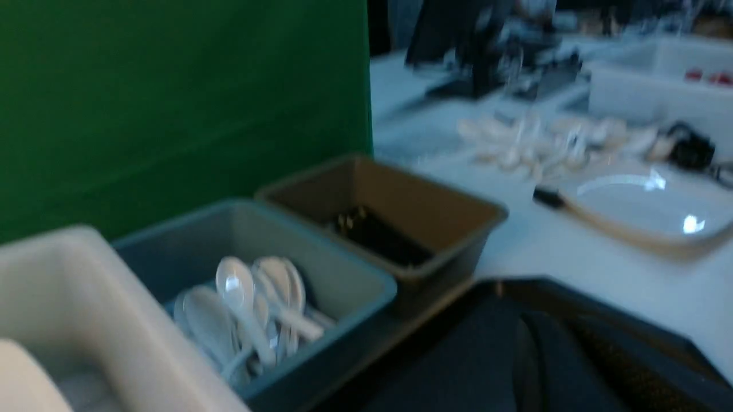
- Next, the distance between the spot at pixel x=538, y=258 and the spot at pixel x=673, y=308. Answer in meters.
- 0.180 m
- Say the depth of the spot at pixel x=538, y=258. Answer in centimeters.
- 76.7 cm
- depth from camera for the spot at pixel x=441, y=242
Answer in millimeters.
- 801 mm
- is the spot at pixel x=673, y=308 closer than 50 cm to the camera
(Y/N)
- N
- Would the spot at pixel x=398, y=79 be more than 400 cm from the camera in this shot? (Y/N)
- N
